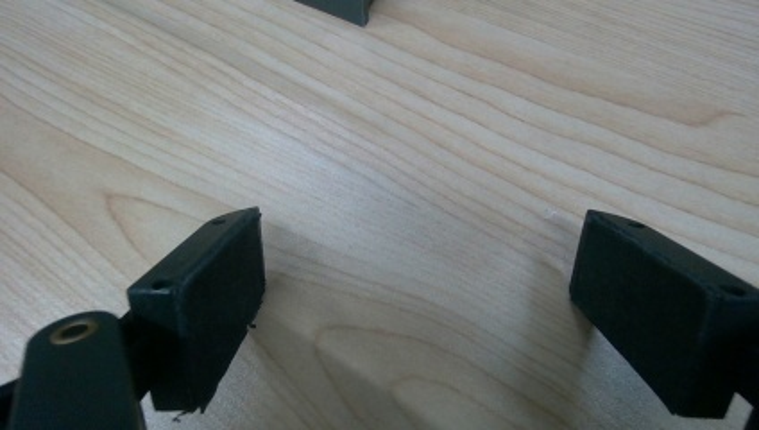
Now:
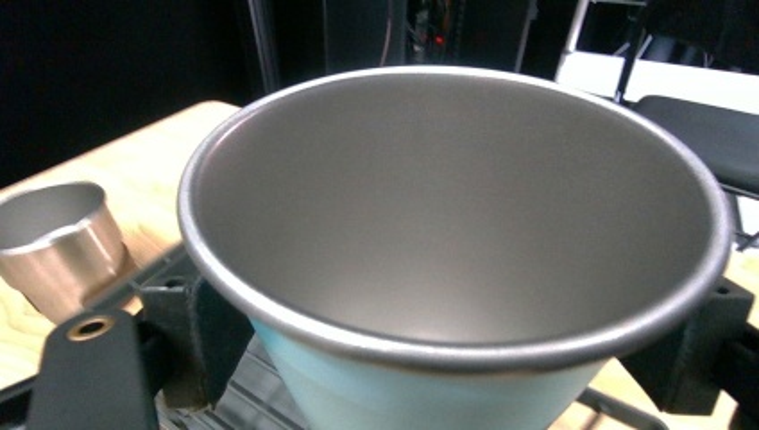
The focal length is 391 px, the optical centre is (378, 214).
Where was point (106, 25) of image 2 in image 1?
out of view
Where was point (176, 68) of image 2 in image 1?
out of view
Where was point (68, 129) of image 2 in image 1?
out of view
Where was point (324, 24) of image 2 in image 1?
out of view
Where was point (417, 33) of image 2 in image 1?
out of view
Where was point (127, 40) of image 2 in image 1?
out of view
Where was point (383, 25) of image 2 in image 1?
out of view
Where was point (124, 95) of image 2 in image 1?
out of view
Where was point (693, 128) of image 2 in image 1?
out of view
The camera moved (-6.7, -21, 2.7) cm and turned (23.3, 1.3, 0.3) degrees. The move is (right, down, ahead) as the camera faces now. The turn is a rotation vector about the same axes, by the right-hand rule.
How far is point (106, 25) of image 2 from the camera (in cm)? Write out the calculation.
Match in image 1: out of view, so can't triangulate
Estimated depth ≈ 108.3 cm
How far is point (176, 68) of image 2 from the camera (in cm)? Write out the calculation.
Match in image 1: out of view, so can't triangulate
Estimated depth ≈ 129.0 cm
